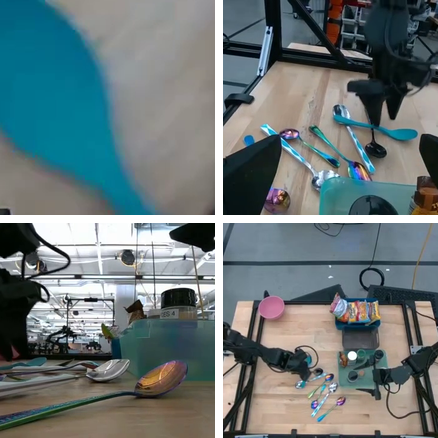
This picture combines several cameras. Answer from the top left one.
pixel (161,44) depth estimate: 0.14 m
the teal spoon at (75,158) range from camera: 0.12 m
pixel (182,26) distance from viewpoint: 0.14 m
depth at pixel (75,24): 0.13 m
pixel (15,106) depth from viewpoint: 0.12 m
